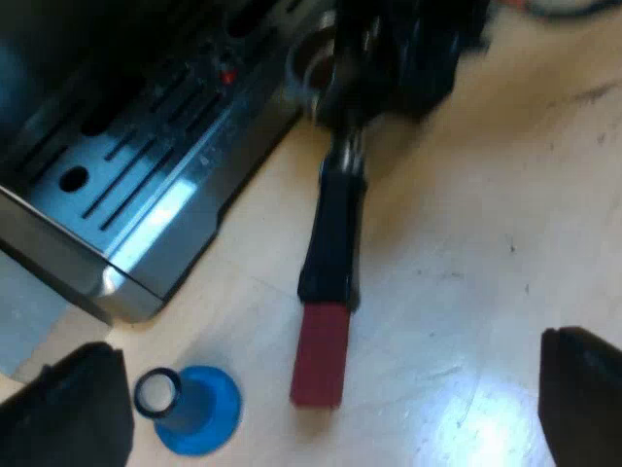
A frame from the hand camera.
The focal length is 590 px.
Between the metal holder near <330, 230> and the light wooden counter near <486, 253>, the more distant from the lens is the light wooden counter.
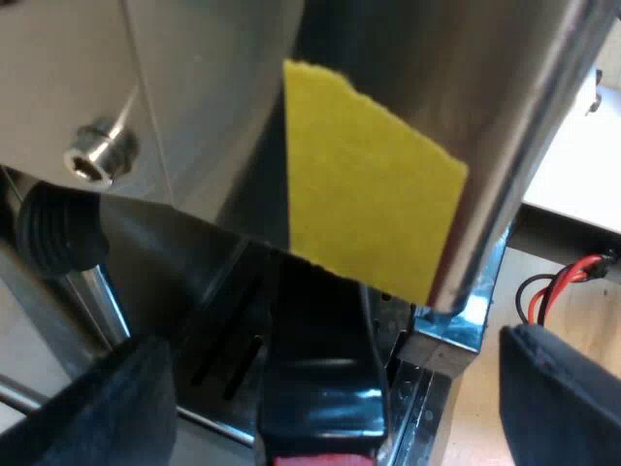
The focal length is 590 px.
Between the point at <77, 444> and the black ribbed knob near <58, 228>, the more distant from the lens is the black ribbed knob near <58, 228>.
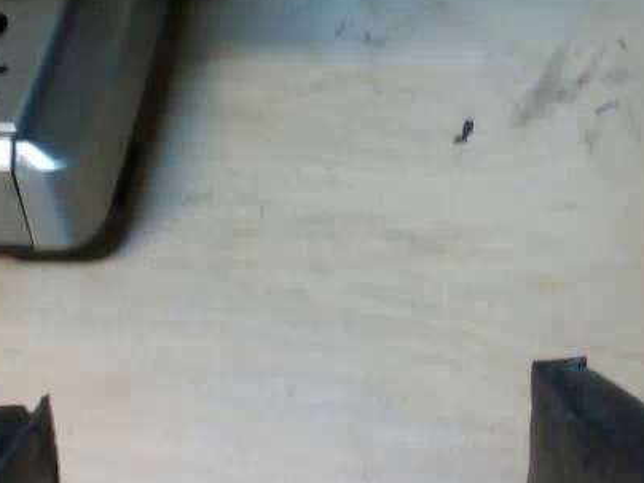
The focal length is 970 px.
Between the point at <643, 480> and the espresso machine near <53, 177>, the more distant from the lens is the espresso machine near <53, 177>.
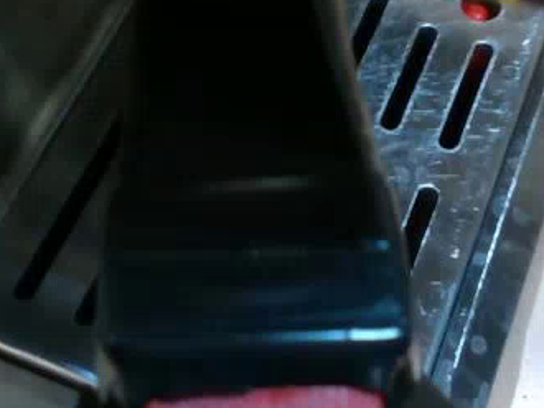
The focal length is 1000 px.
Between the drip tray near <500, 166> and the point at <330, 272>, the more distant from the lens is the drip tray near <500, 166>.
